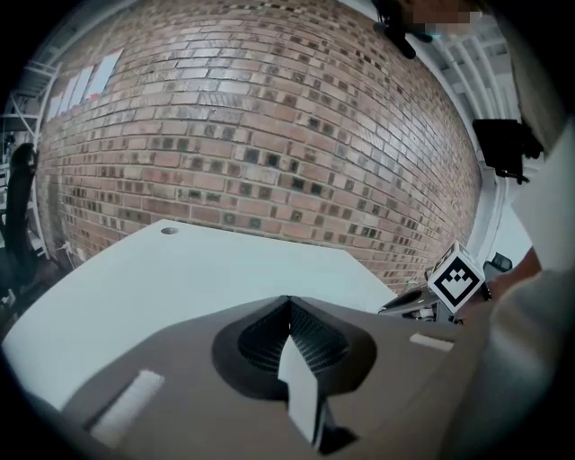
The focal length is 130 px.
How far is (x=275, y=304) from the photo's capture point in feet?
0.294

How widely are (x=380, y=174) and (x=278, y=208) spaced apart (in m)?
0.511

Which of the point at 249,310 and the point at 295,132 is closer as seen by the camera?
the point at 249,310

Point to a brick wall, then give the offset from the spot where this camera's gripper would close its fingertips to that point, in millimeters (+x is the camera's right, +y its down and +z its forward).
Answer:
[270, 136], offset (-61, -383, 310)

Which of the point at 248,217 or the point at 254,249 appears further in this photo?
the point at 248,217

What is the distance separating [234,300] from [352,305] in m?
0.250

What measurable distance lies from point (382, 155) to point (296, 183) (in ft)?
1.478

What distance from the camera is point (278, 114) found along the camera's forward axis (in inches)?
15.63

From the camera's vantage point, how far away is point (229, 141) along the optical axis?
0.400 m

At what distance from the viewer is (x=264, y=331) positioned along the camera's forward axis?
0.221ft

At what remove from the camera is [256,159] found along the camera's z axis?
438mm

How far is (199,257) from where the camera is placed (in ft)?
0.967

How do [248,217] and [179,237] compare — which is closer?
[179,237]

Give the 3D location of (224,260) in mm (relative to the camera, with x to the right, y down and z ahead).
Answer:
(-153, 78, 313)

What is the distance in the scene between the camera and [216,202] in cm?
45.9

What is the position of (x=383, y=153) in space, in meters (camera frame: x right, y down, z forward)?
(0.458, -0.360, 0.507)

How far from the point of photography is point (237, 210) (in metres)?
0.483

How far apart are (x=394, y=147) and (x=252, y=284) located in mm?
842
